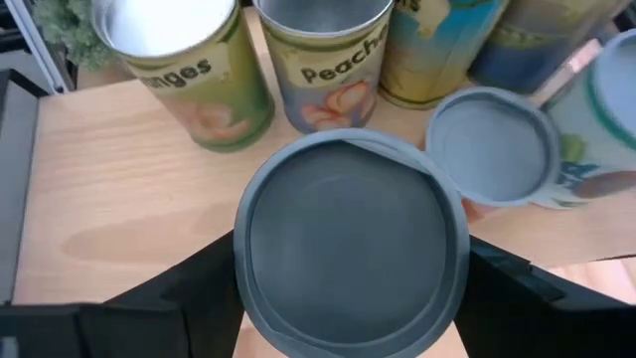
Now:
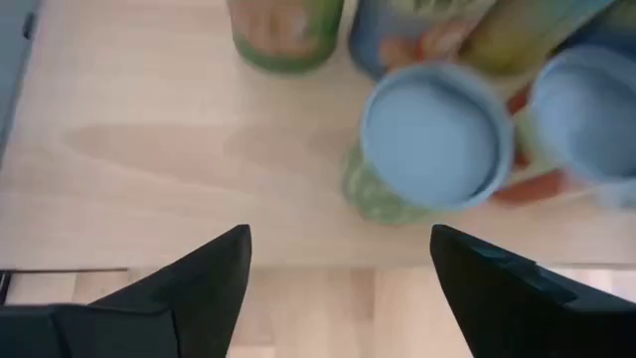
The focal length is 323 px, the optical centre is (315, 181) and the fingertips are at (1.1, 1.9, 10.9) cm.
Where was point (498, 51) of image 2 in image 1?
[408, 91]
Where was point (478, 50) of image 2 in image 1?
[394, 90]
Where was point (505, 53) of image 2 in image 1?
[415, 92]
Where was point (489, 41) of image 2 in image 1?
[399, 83]
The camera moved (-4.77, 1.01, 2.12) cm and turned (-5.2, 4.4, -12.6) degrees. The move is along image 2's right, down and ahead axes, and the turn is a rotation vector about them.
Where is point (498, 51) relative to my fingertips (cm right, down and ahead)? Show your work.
Match in image 1: (408, 91)
Lens distortion: small
With the camera's turn undone = (408, 91) rotated by (5.2, -4.4, 12.6) degrees = (404, 81)
Shift in x = 404 - 498 = -94 px
Pixels from centre = 404 - 315 = 89 px
Depth = (focal length * move right - pixels from centre * move ahead) / shift = (323 * (-4.77) - 89 * 2.12) / (-94) = (-1540.71 - 188.68) / (-94) = -1729.39 / (-94) = 18.4 cm
Right of the camera = (x - centre x) * depth / focal length = (498 - 315) * 18.4 / 323 = 10.4 cm
Down from the camera = (y - centre y) * depth / focal length = (51 - 181) * 18.4 / 323 = -7.4 cm
Offset = (right, down, depth) - fingertips = (10.4, -7.4, 18.4) - (1.1, 1.9, 10.9) = (9.3, -9.3, 7.5) cm
Between the fingers? no
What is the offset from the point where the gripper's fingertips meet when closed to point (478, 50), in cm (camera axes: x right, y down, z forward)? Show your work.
Match in image 1: (394, 90)
Lens distortion: small
With the camera's turn undone = (394, 90) rotated by (5.2, -4.4, 12.6) degrees = (391, 77)
Shift in x = 391 - 478 = -87 px
Pixels from centre = 391 - 315 = 76 px
Depth = (focal length * move right - pixels from centre * move ahead) / shift = (323 * (-4.77) - 76 * 2.12) / (-87) = (-1540.71 - 161.12) / (-87) = -1701.83 / (-87) = 19.6 cm
Right of the camera = (x - centre x) * depth / focal length = (478 - 315) * 19.6 / 323 = 9.9 cm
Down from the camera = (y - centre y) * depth / focal length = (50 - 181) * 19.6 / 323 = -7.9 cm
Offset = (right, down, depth) - fingertips = (9.9, -7.9, 19.6) - (1.1, 1.9, 10.9) = (8.8, -9.8, 8.7) cm
Between the fingers? no
